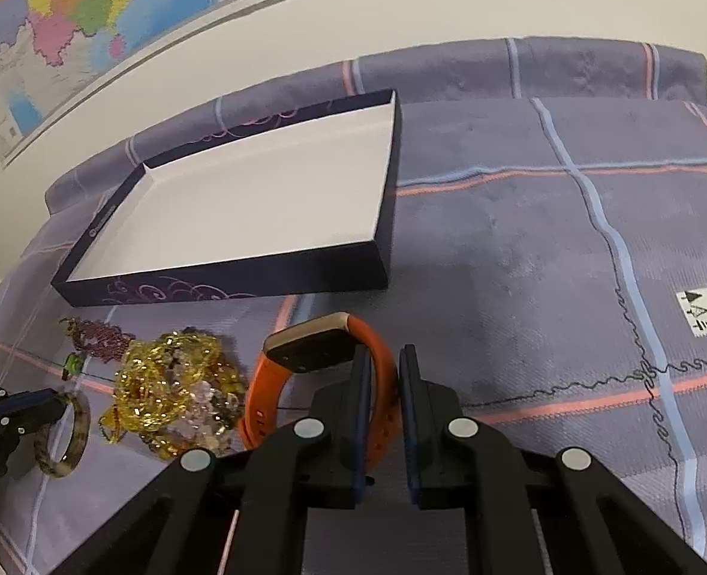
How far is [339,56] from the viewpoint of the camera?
34.1cm

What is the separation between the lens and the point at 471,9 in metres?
0.276

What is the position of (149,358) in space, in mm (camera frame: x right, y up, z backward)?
(-106, -37, -167)

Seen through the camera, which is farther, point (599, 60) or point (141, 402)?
point (599, 60)

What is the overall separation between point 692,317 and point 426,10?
35.1 cm

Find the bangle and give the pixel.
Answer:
(77, 437)

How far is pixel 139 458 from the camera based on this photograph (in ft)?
0.510

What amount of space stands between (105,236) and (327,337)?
311mm

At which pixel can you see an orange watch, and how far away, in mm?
[318,346], 140 mm

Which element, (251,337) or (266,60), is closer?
(251,337)

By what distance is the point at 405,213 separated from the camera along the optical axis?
216mm

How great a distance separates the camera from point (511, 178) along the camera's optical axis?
20.6cm

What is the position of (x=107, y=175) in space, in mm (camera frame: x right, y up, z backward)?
(-397, 168, -472)

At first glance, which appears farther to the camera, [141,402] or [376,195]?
[376,195]

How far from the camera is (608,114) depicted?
223mm

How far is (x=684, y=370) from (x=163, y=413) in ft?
0.768

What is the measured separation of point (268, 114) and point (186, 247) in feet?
0.667

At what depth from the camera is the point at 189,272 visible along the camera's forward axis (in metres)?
0.196

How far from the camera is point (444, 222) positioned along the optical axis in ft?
0.659
